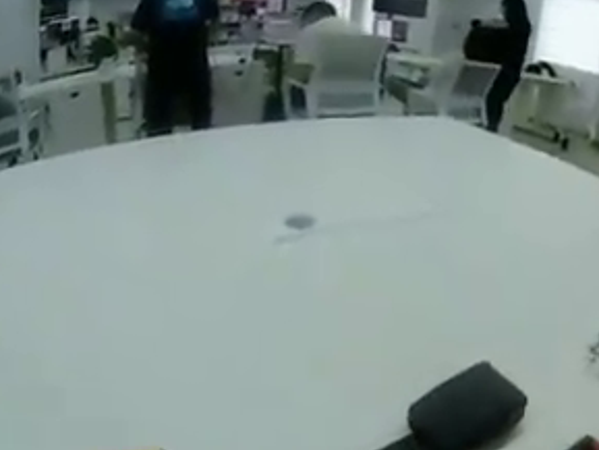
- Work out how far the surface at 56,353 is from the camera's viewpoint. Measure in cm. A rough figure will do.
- Approx. 34 cm
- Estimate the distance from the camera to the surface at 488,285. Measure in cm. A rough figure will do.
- Approx. 43 cm
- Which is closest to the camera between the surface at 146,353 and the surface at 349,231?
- The surface at 146,353
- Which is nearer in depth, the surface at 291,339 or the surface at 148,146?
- The surface at 291,339
